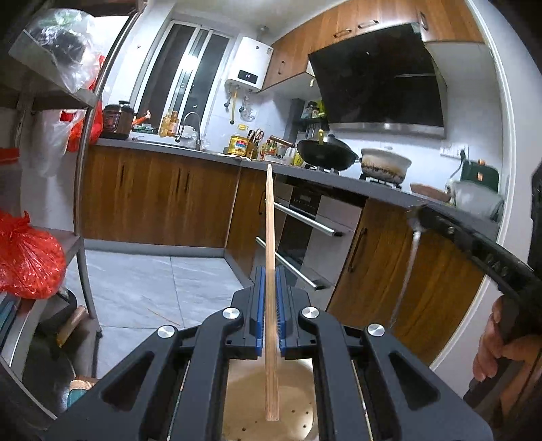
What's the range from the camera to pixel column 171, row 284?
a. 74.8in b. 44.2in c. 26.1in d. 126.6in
b
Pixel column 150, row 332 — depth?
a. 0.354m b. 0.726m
b
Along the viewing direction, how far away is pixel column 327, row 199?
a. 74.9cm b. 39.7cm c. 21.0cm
a
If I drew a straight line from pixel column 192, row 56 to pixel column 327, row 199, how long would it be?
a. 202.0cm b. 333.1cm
a
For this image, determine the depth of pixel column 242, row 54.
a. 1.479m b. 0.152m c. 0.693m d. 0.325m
a
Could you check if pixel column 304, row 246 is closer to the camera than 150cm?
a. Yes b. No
a
